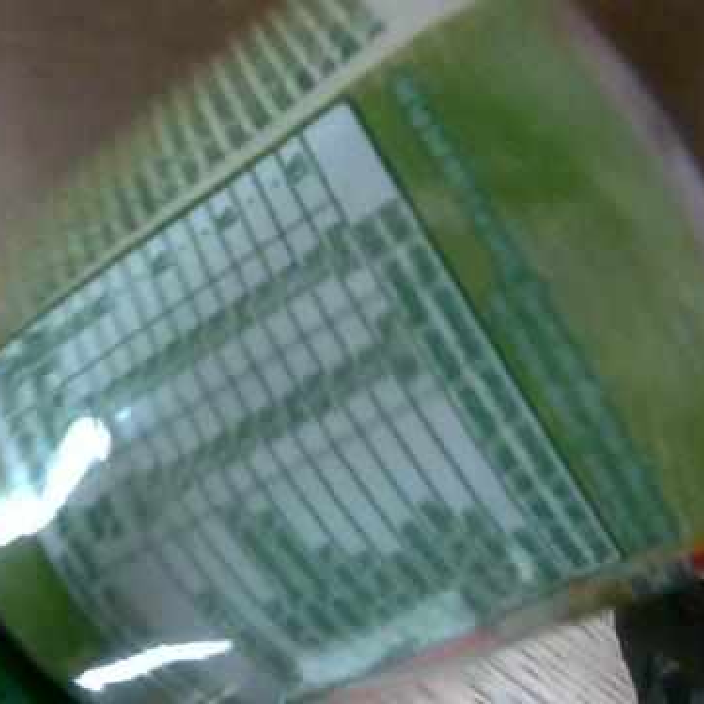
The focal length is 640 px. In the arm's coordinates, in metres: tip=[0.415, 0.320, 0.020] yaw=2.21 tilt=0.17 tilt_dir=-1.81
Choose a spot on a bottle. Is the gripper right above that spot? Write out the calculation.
Bottle: at (339, 411)
Where the gripper would land: (327, 500)
Offset right in the picture: about 0.004 m
Offset up in the picture: about 0.038 m
Picture right, in the arm's axes = (cos(yaw), sin(yaw)) = (cos(2.21), sin(2.21)) = (-0.597, 0.803)
Picture up, in the arm's axes = (-sin(yaw), cos(yaw)) = (-0.803, -0.597)
Move = offset right * picture right + offset up * picture up = 0.004 * (-0.597, 0.803) + 0.038 * (-0.803, -0.597) = (-0.033, -0.019) m
New position = tip + move = (0.415, 0.320) + (-0.033, -0.019) = (0.382, 0.301) m
Length of the move = sqrt((-0.033)^2 + (-0.019)^2) = 0.038 m
Lined up (within 0.02 m)? 0.038 >= 0.02, so no
